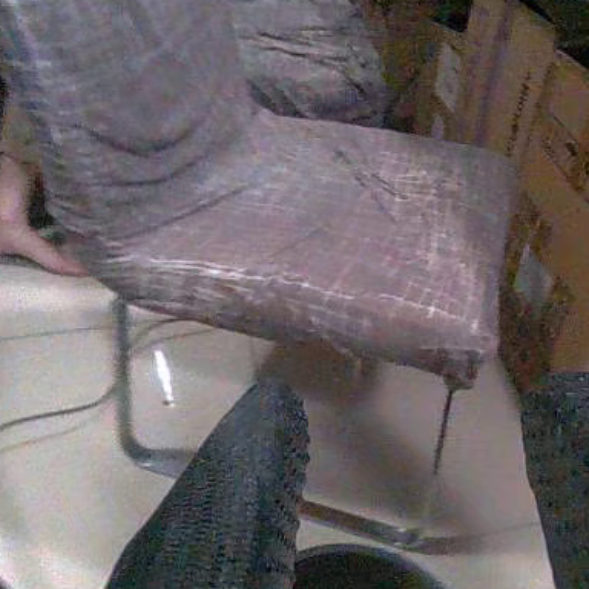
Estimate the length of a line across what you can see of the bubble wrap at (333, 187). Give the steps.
Real span: about 50.6 cm
Opposite edges: (29, 115), (506, 229)
Apparent span = sqrt((506 - 29)^2 + (229 - 115)^2) = 490 px
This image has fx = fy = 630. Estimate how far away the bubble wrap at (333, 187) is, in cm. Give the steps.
Depth = focal length * real span / apparent span = 630 * 50.6 / 490 = 65.1 cm
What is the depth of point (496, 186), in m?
0.781
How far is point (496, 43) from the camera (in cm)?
104.2
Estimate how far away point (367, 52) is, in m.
1.019
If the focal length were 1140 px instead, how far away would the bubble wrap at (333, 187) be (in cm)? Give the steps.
Depth = focal length * real span / apparent span = 1140 * 50.6 / 490 = 117.7 cm
